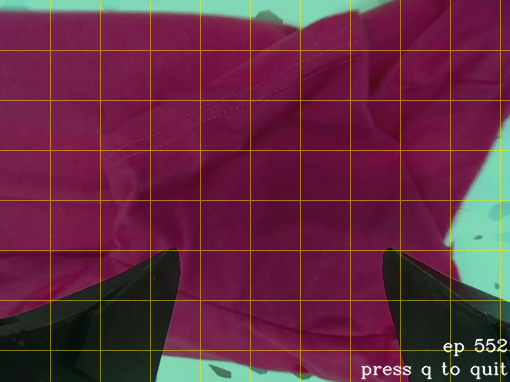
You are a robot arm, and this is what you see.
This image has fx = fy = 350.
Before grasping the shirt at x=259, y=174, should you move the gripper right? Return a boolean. false
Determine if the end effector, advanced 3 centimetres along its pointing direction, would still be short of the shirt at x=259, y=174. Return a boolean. true
